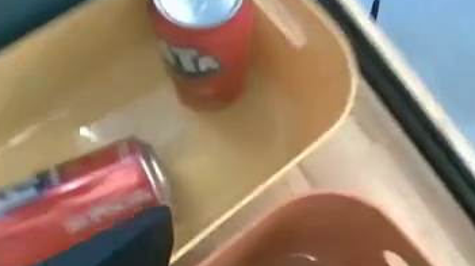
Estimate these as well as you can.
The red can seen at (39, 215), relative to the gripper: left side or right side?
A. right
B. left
B
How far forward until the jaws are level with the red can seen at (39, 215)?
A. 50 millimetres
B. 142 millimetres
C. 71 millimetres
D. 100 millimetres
B
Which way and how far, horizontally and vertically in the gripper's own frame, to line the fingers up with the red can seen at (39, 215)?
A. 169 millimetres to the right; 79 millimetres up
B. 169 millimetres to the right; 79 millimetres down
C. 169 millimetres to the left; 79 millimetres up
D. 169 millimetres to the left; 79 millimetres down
D
